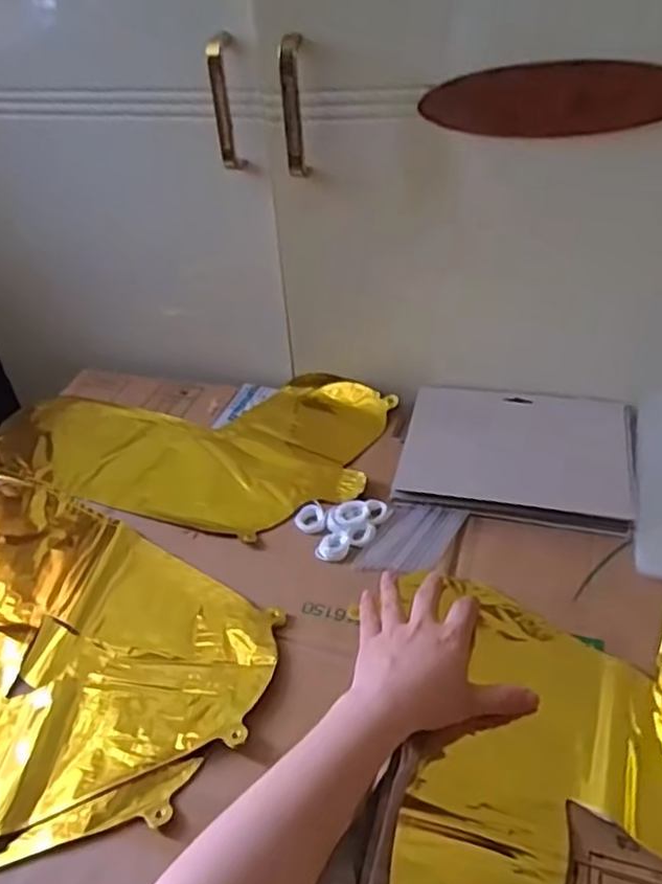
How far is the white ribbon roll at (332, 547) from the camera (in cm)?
58.7
